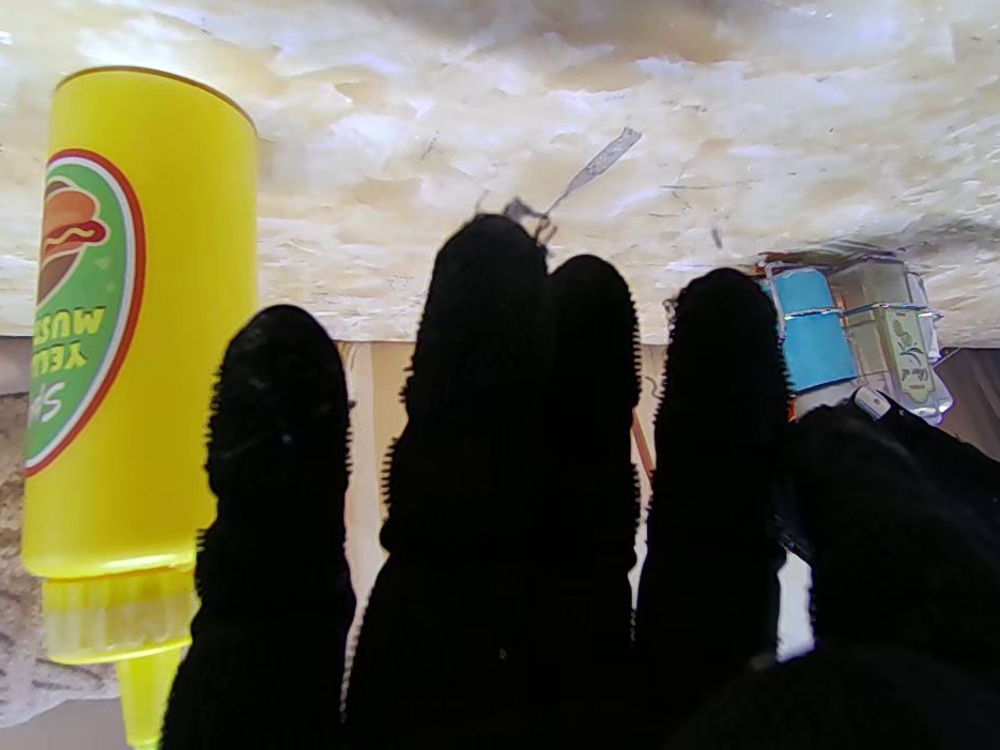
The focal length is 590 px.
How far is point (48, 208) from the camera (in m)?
0.136
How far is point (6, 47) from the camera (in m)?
0.130
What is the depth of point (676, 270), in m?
0.339
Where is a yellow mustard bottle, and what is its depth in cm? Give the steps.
Location: (139, 345)
Opposite edges: (117, 675), (164, 73)
Size in pixels = sqrt((164 - 117)^2 + (675 - 73)^2) = 604 px
Physical size ≈ 14.0 cm
Distance = focal length * physical size / size in pixels = 590 * 14.0 / 604 = 13.7 cm
